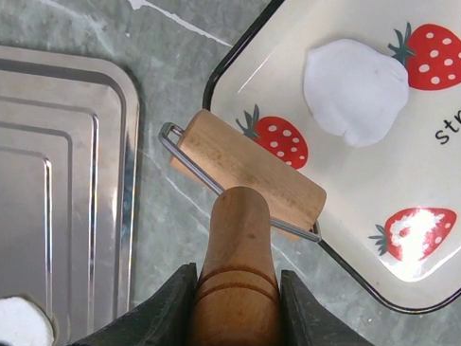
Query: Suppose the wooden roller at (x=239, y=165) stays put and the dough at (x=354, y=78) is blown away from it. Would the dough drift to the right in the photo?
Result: yes
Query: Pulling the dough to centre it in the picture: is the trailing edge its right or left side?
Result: right
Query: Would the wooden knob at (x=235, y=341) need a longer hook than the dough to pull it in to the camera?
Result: no
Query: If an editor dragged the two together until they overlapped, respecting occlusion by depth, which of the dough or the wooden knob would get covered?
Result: the dough
